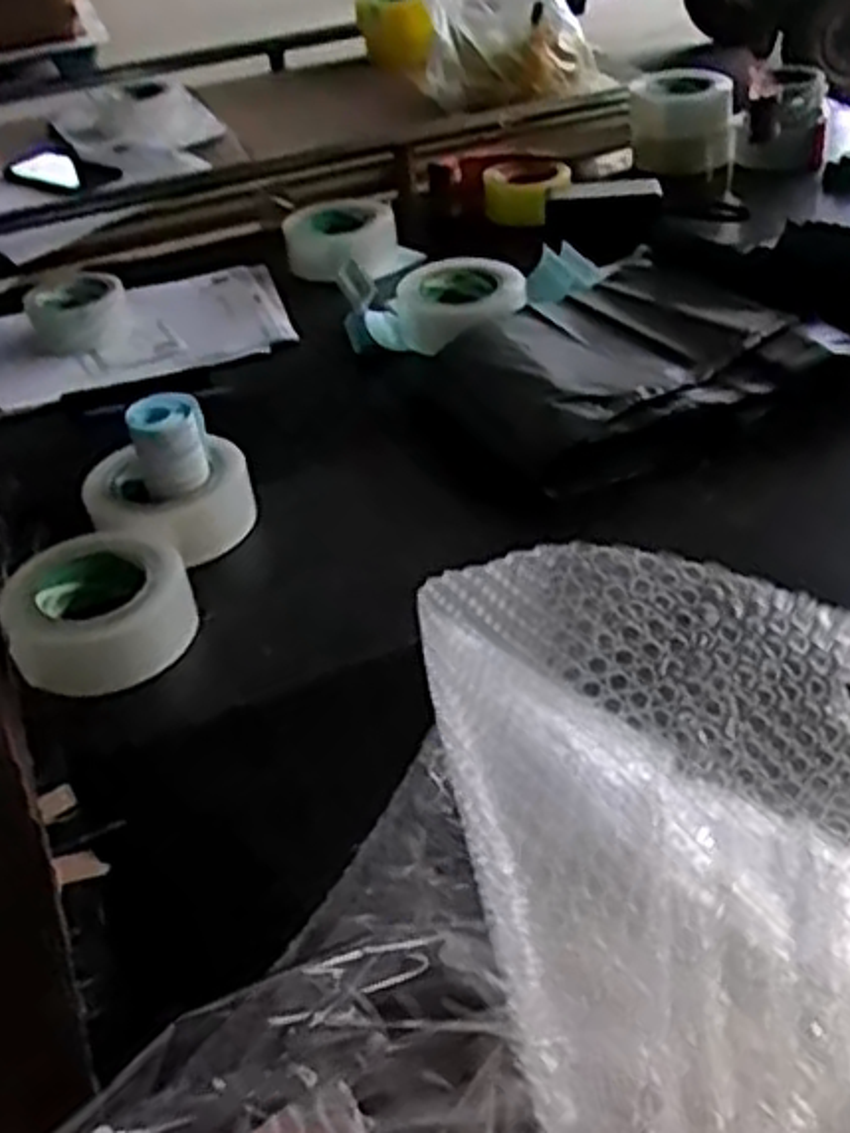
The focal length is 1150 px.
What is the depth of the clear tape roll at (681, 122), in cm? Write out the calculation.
Opposite edges: (681, 68), (681, 176)
Physical span ~ 12.6 cm
Span in pixels = 176 - 68 = 108 px
Depth = focal length * physical span / span in pixels = 1150 * 12.6 / 108 = 134.2 cm
